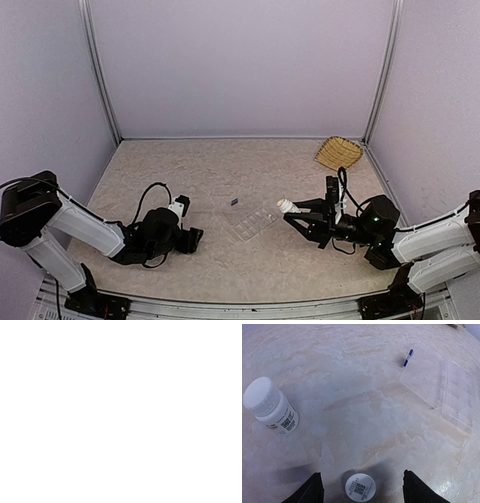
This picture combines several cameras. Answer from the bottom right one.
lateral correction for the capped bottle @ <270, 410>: Left.
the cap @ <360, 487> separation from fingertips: 1.0 centimetres.
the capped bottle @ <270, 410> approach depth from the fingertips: 1.4 centimetres.
